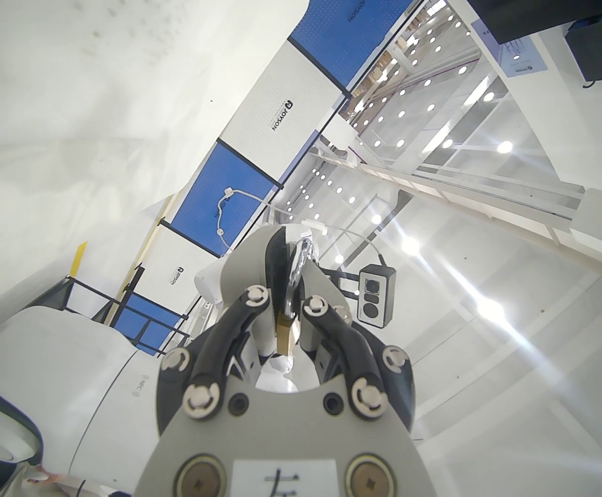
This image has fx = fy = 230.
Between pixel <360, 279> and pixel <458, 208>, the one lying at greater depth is pixel <458, 208>.
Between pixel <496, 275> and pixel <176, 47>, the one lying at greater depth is pixel <496, 275>.
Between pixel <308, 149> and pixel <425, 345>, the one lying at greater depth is pixel <425, 345>.
